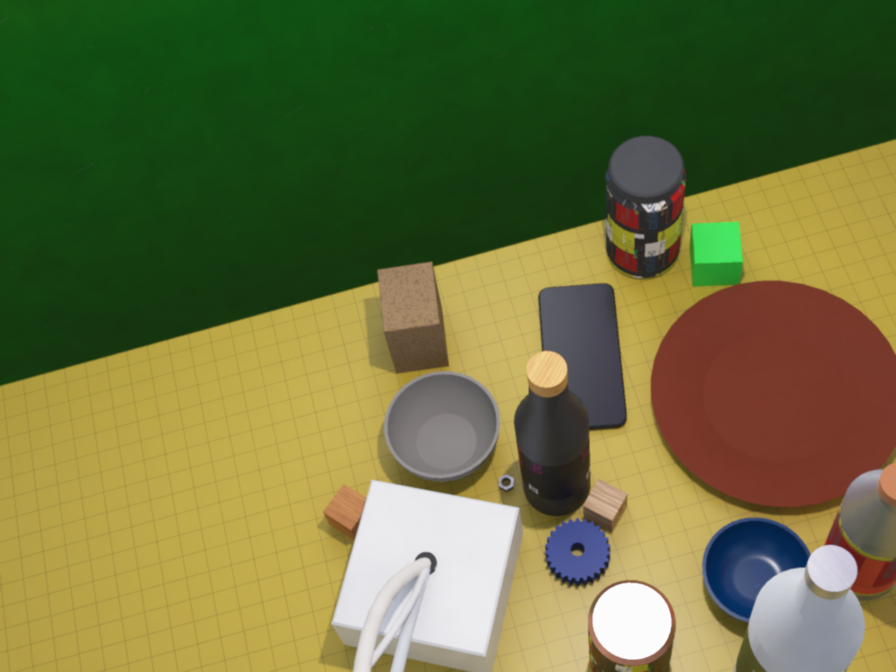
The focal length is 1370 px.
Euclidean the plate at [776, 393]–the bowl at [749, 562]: 0.16 m.
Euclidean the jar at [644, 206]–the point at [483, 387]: 0.21 m.
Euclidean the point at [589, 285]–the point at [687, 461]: 0.20 m.
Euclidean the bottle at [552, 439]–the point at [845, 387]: 0.32 m.
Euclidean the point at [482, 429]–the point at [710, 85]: 0.63 m.
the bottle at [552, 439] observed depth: 1.07 m.
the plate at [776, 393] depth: 1.23 m.
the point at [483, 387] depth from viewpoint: 1.22 m.
